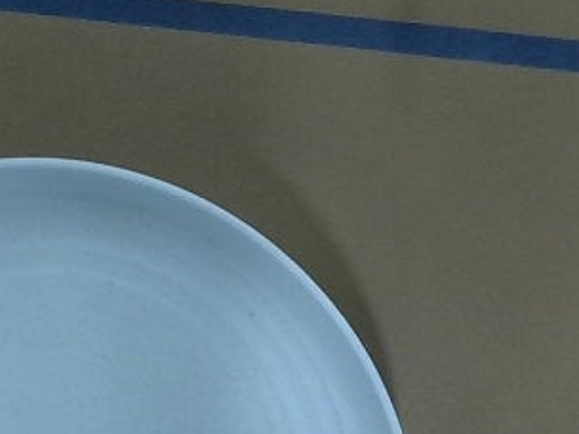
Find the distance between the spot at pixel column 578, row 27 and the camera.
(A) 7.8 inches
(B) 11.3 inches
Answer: B
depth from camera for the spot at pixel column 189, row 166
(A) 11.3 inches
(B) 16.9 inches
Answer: A
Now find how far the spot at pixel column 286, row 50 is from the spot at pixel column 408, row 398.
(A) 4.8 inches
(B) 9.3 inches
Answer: A
